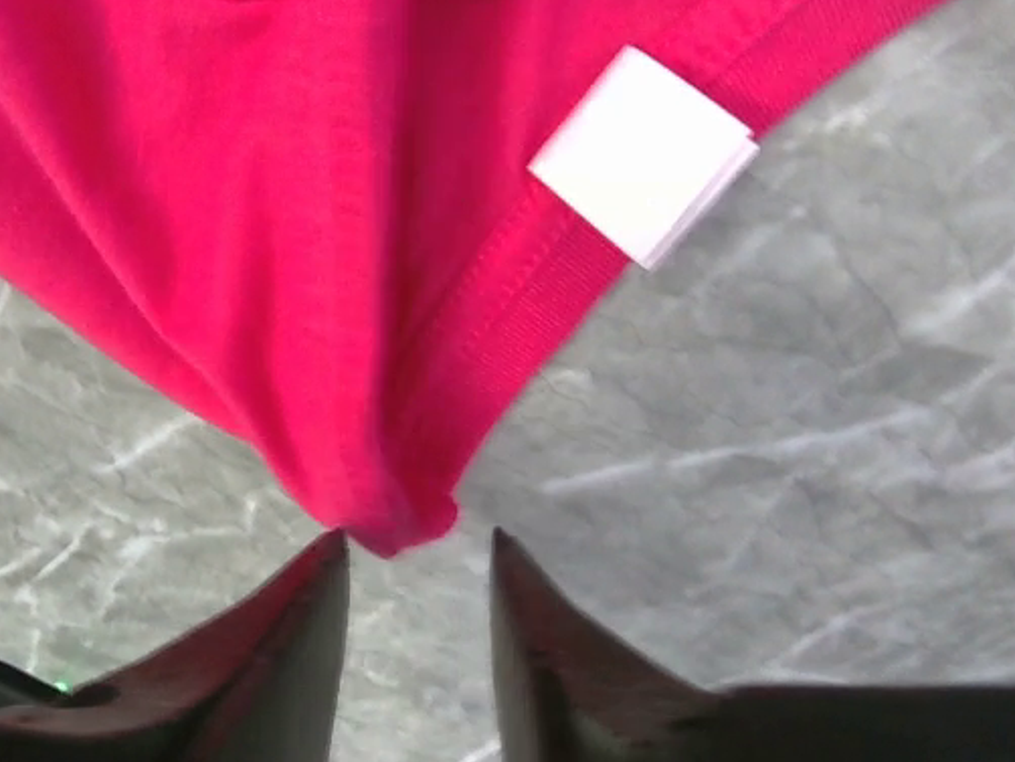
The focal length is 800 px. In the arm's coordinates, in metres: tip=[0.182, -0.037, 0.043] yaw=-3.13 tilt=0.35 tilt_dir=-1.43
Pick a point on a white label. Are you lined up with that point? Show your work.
White label: pixel (646, 152)
Going straight down, the gripper lands at: (423, 502)
Error right in the picture ~ 0.037 m
Error up in the picture ~ 0.068 m
Picture right, in the arm's axes = (cos(yaw), sin(yaw)) = (cos(-3.13), sin(-3.13)) = (-1.000, -0.012)
Picture up, in the arm's axes = (-sin(yaw), cos(yaw)) = (0.012, -1.000)
Move = error right * picture right + error up * picture up = 0.037 * (-1.000, -0.012) + 0.068 * (0.012, -1.000) = (-0.036, -0.068) m
New position = tip + move = (0.182, -0.037) + (-0.036, -0.068) = (0.146, -0.105) m
Distance to move = sqrt((-0.036)**2 + (-0.068)**2) = 0.077 m
Lined up (within 0.02 m)? 0.077 >= 0.02, so no
